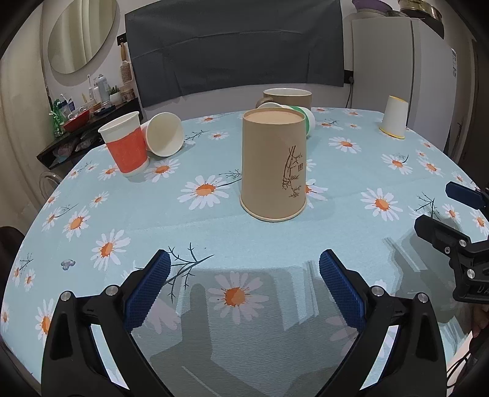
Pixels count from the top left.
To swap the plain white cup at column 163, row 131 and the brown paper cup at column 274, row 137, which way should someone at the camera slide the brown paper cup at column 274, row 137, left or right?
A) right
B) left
B
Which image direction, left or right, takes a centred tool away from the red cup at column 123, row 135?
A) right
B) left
A
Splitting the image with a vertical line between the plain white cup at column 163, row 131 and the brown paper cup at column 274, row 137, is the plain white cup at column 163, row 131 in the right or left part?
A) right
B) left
B
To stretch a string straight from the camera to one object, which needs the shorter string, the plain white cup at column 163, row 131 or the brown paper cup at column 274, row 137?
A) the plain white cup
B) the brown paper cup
B
